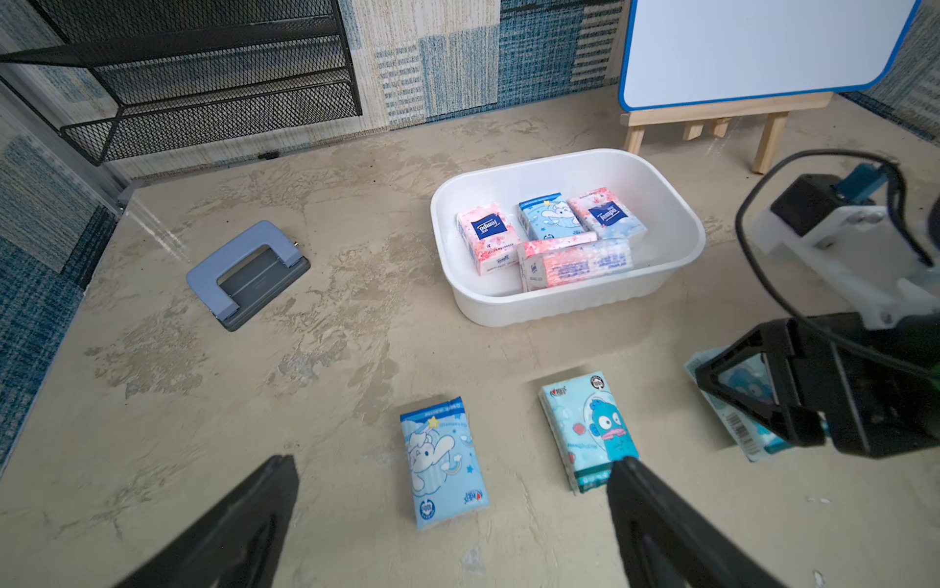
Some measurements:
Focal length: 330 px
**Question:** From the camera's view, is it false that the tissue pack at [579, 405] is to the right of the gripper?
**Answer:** no

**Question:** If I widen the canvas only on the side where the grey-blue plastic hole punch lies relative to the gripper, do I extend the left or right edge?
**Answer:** left

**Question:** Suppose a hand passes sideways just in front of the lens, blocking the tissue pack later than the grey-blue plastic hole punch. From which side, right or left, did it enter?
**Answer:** left

